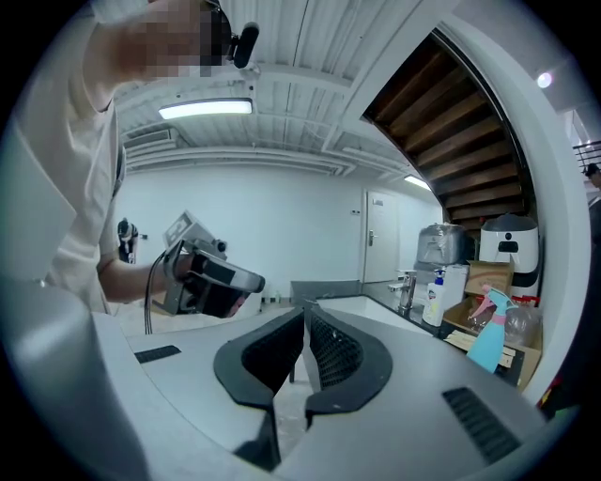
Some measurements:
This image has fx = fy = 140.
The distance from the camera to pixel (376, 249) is 2.85 m.
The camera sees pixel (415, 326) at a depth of 0.38 m.
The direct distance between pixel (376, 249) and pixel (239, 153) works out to 3.19 m.
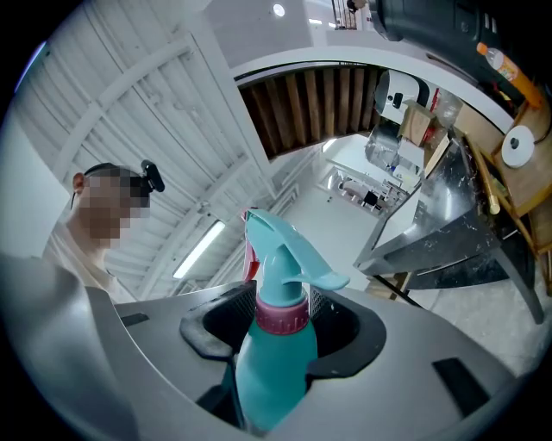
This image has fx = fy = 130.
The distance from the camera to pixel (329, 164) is 3.52 m.
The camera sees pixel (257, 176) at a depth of 2.41 m.
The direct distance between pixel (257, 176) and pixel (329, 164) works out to 2.31 m.
